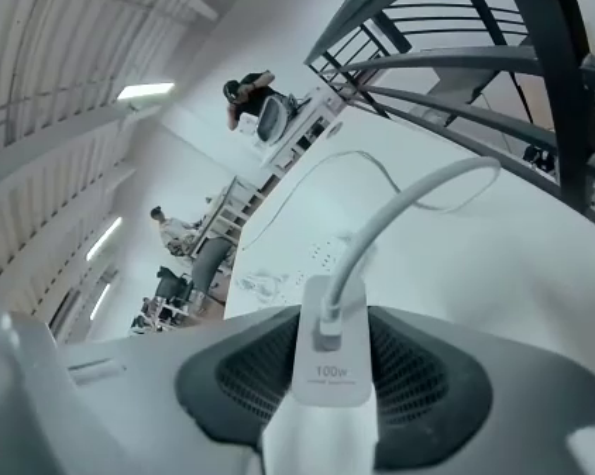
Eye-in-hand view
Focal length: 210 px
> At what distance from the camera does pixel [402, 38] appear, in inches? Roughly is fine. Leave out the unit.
63
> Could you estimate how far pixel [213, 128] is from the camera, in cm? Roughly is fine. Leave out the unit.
339
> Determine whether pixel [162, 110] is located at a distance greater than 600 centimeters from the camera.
No.
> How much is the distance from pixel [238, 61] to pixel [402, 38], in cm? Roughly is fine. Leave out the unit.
248
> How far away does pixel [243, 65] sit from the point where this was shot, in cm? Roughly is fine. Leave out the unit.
274
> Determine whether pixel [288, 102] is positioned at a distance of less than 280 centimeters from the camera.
Yes.
